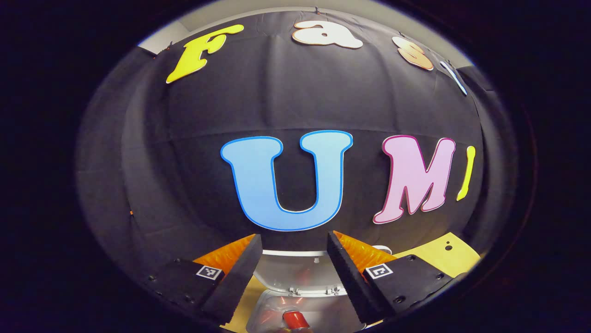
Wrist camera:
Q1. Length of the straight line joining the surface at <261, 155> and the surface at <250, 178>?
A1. I get 0.075 meters.

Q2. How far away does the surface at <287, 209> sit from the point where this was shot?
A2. Estimated at 0.390 meters.

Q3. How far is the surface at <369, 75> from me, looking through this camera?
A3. It's roughly 0.303 meters from the lens.

